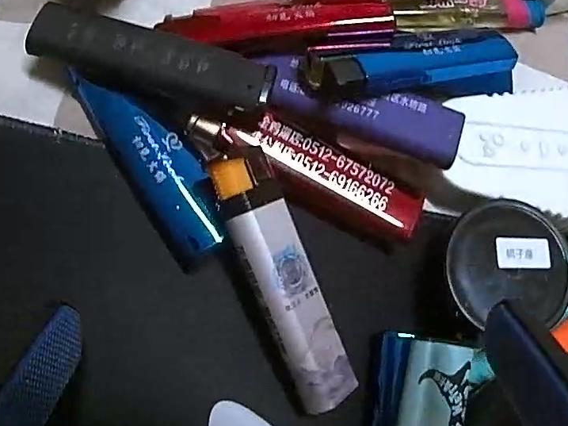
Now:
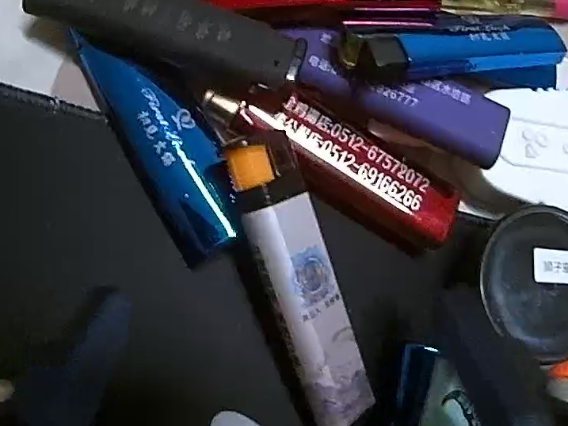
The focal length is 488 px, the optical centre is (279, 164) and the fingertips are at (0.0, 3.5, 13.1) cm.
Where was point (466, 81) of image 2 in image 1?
[423, 92]
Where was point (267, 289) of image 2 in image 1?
[252, 285]
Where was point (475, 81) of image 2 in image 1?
[431, 91]
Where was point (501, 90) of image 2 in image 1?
[457, 98]
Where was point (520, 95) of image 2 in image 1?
[476, 101]
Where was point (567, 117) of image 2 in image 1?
[523, 117]
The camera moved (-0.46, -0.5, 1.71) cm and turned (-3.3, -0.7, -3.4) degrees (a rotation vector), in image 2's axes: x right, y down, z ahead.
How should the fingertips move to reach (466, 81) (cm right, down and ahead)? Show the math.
Same point in image 1: (423, 92)
Lens distortion: too large to triangulate
Depth by eye: about 14.1 cm
Right of the camera: about 5.8 cm
Down from the camera: about -2.5 cm
Offset = (right, down, depth) - fingertips = (5.8, -2.5, 14.1) - (0.0, 3.5, 13.1) = (5.8, -6.0, 1.0) cm
Between the fingers? no
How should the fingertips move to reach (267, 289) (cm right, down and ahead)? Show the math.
Same point in image 1: (252, 285)
Lens distortion: small
Corrected for the turn = (252, 285) rotated by (3.3, 0.7, 3.4) degrees = (252, 254)
Disparity in y = 254 - 289 = -35 px
Pixels from centre = 254 - 164 = 90 px
Depth = (focal length * move down - pixels from centre * move ahead) / disparity = (488 * (-0.5) - 90 * 1.71) / (-35) = (-244 - 153.9) / (-35) = -397.9 / (-35) = 11.4 cm
Right of the camera = (x - centre x) * depth / focal length = (267 - 279) * 11.4 / 488 = -0.3 cm
Down from the camera = (y - centre y) * depth / focal length = (289 - 164) * 11.4 / 488 = 2.9 cm
Offset = (right, down, depth) - fingertips = (-0.3, 2.9, 11.4) - (0.0, 3.5, 13.1) = (-0.3, -0.6, -1.7) cm
Between the fingers? yes
